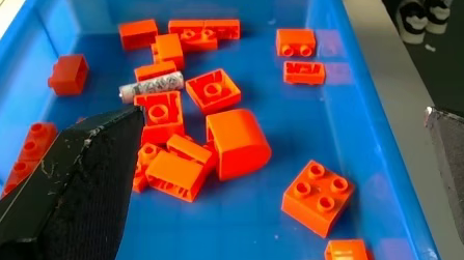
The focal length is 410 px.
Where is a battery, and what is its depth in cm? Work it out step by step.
Pixel: (152, 85)
Edge pixels: (119, 96), (182, 79)
Size in the image = √((182 - 119)² + (96 - 79)²) = 65 px
Real size ≈ 4.5 cm
Depth = focal length × real size / size in the image = 410 × 4.5 / 65 = 28.4 cm
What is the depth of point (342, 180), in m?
0.23
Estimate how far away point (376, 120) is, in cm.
21.8
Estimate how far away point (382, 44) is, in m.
0.36
